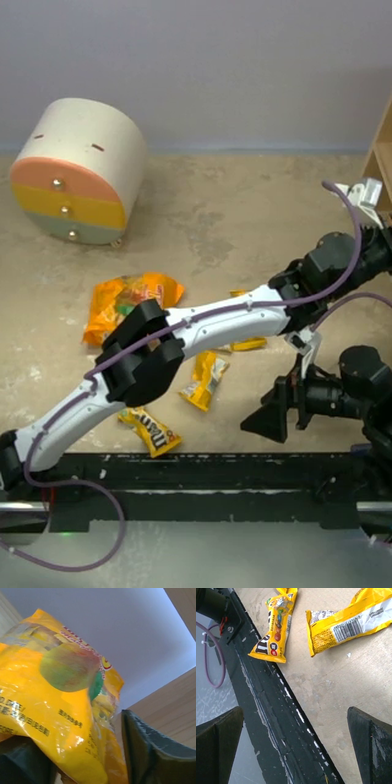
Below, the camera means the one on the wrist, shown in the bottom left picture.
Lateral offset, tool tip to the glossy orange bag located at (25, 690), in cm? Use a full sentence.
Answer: Relative to the jaws, the side-to-side position of the glossy orange bag located at (25, 690) is 2.9 cm to the left.
